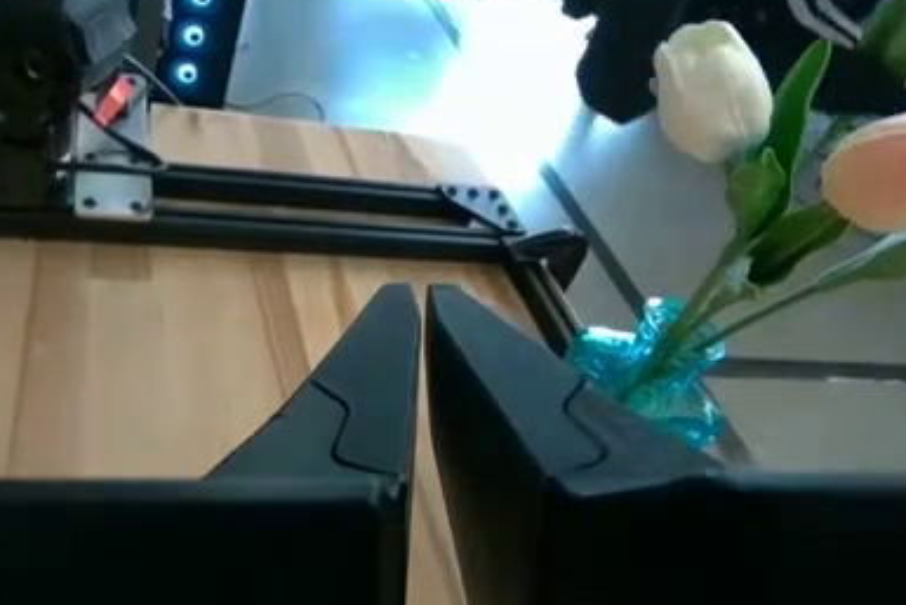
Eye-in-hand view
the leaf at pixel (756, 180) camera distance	251mm
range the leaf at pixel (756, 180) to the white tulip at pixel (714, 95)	38mm
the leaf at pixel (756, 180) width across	21mm
